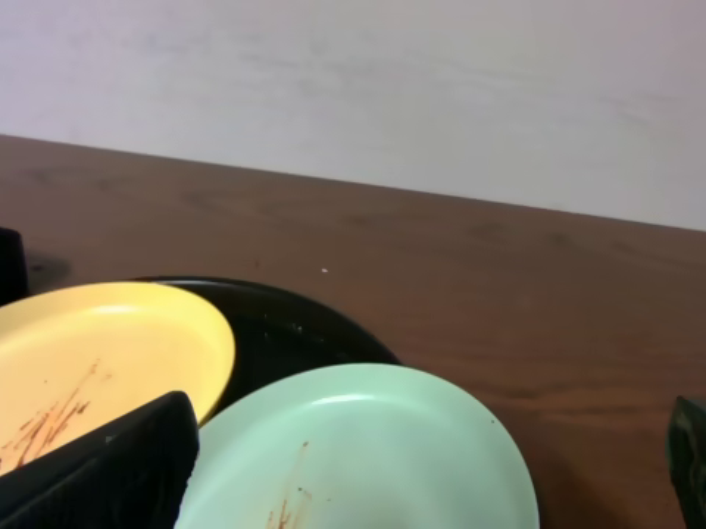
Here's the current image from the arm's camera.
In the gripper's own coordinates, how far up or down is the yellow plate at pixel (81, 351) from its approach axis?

11.3 cm down

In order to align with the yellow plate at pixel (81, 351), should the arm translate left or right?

left

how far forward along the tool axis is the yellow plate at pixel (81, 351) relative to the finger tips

about 18.7 cm

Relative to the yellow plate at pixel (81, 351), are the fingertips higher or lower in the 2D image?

lower

